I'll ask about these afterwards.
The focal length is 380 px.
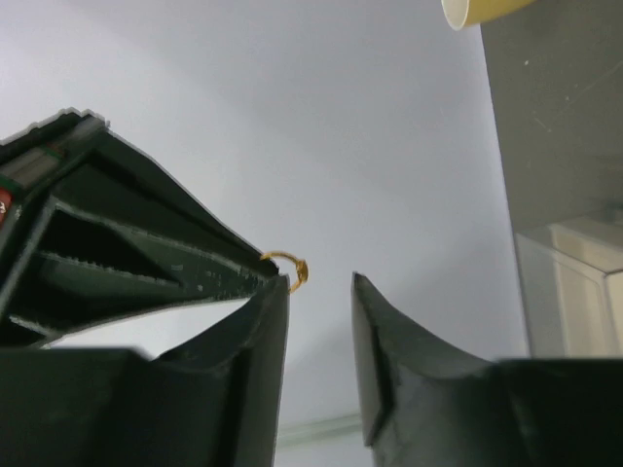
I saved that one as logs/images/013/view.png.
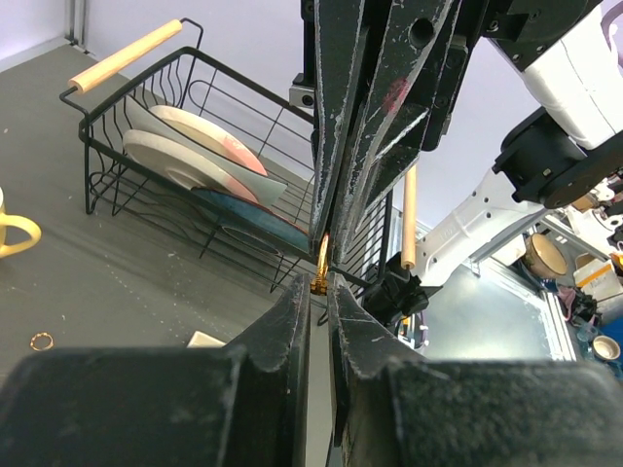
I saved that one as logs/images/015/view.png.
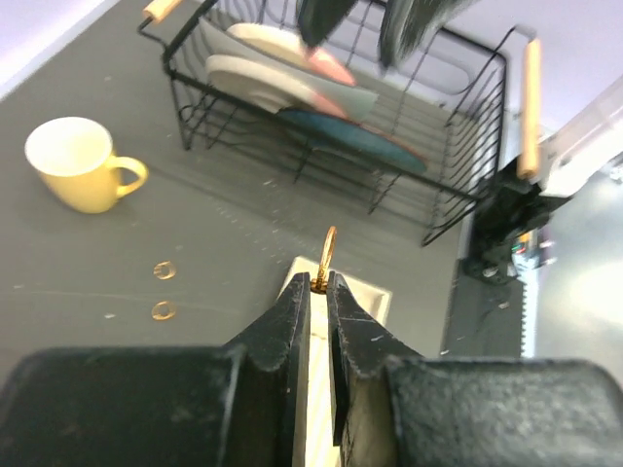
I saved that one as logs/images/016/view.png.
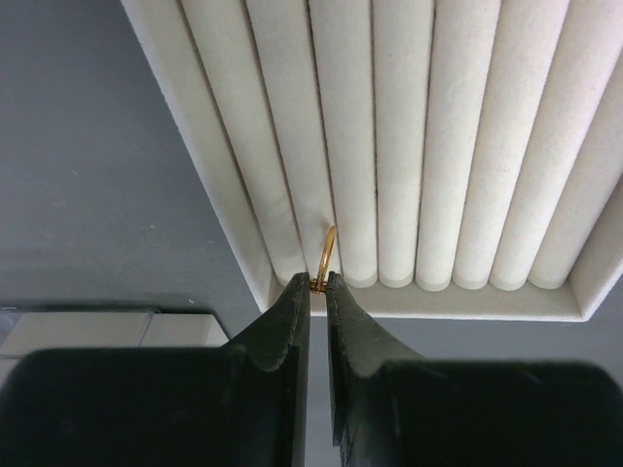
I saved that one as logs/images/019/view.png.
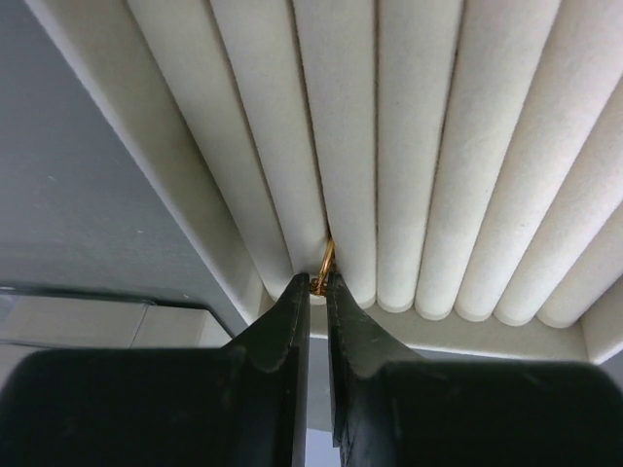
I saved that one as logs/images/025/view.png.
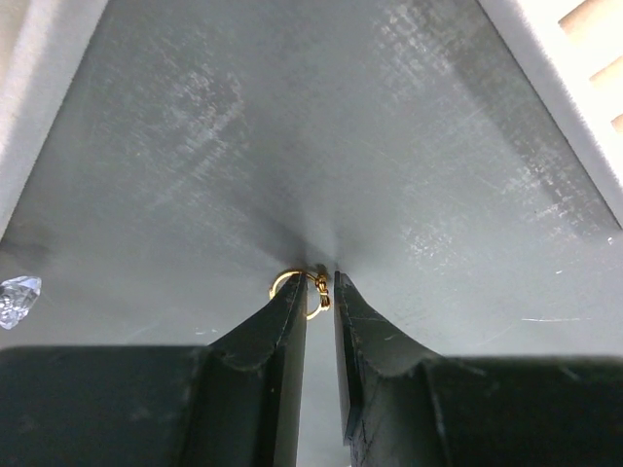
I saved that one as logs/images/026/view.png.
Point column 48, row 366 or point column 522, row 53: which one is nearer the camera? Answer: Point column 48, row 366.
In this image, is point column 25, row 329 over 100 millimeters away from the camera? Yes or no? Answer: Yes.
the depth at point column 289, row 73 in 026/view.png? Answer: Its depth is about 99 millimeters.
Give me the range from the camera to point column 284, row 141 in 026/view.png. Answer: Somewhere near 112 millimeters.
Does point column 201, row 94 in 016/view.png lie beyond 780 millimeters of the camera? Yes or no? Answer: No.
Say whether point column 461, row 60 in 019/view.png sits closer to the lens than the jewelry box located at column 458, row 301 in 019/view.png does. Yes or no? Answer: Yes.
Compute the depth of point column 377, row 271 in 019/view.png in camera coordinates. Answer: Point column 377, row 271 in 019/view.png sits about 162 millimeters away.
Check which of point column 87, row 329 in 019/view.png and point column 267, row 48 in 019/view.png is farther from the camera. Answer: Point column 87, row 329 in 019/view.png is deeper.
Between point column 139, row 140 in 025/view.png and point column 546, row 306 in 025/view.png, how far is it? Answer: It's about 140 millimeters.
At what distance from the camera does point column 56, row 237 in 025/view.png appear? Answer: Estimated at 187 millimeters.
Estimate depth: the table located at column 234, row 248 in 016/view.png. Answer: 511 millimeters.
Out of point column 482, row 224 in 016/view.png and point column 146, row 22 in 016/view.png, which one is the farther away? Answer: The more distant is point column 482, row 224 in 016/view.png.
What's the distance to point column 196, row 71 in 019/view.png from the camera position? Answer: Estimated at 101 millimeters.
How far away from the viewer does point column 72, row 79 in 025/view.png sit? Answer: It's roughly 105 millimeters from the lens.
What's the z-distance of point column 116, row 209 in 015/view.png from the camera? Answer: Estimated at 567 millimeters.
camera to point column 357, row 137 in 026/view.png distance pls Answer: Its depth is about 111 millimeters.
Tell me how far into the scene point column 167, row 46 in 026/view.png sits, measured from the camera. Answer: About 93 millimeters from the camera.
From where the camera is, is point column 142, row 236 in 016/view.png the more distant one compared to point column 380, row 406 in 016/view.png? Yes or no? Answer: Yes.
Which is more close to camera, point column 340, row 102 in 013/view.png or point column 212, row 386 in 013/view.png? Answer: Pretty sure it's point column 212, row 386 in 013/view.png.
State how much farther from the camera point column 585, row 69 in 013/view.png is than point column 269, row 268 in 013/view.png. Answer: That's about 221 millimeters.
